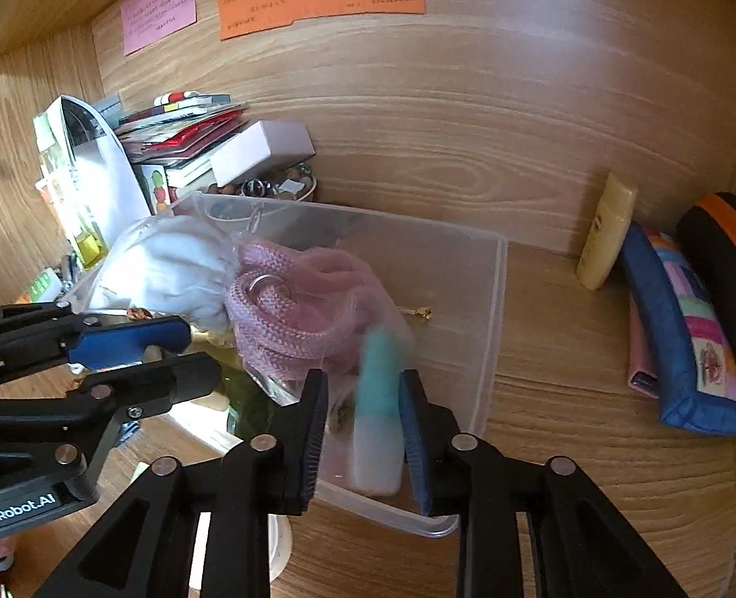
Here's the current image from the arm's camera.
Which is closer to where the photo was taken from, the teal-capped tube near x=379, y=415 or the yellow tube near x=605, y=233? Should be the teal-capped tube.
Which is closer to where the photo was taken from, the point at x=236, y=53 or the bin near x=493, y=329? Should be the bin near x=493, y=329.
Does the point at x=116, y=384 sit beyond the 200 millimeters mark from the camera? No.
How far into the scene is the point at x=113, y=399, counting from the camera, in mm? Around 75 millimeters.
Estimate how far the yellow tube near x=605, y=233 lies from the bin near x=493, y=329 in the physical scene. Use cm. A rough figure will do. It comes to 18 centimeters.
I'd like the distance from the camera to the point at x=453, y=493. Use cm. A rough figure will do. 6 centimeters from the camera.
